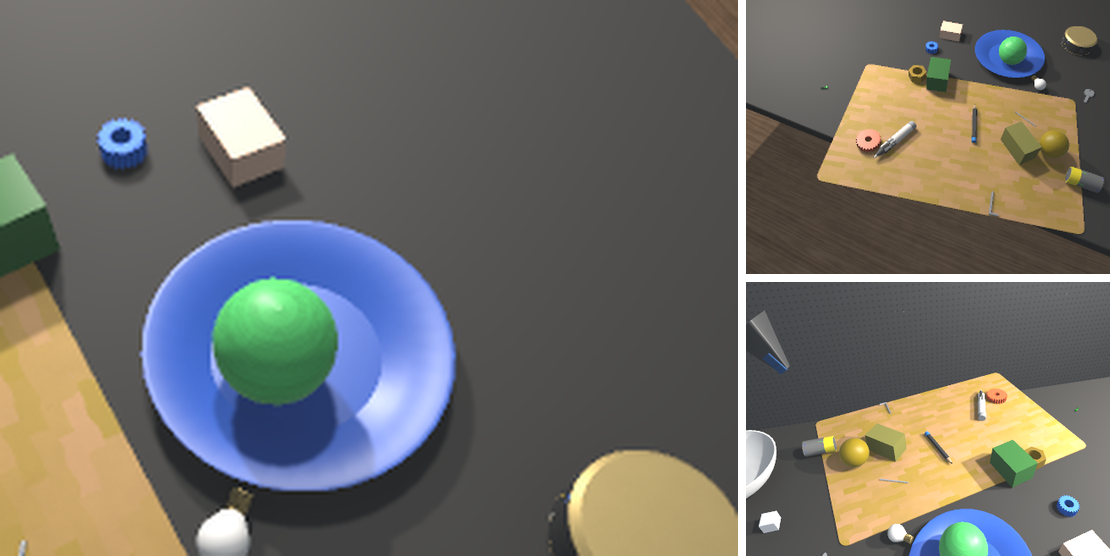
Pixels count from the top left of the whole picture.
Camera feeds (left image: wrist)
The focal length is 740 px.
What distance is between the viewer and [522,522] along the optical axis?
0.403m

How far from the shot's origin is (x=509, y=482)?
415 mm

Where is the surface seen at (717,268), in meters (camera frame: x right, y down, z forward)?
(0.216, -0.001, 0.526)

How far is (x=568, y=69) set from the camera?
621 mm

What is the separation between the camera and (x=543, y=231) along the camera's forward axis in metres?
0.525

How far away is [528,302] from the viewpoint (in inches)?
19.25

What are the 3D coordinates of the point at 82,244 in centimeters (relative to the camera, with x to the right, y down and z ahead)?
(-18.7, -2.3, 46.4)

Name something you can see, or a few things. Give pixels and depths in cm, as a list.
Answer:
- plate [364, 386]: 43.1 cm
- ball [274, 343]: 36.5 cm
- can [648, 542]: 37.2 cm
- bulb [228, 533]: 34.6 cm

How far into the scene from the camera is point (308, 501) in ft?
1.277

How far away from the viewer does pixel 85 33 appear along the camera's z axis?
579 mm

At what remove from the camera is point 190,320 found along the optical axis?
16.97 inches
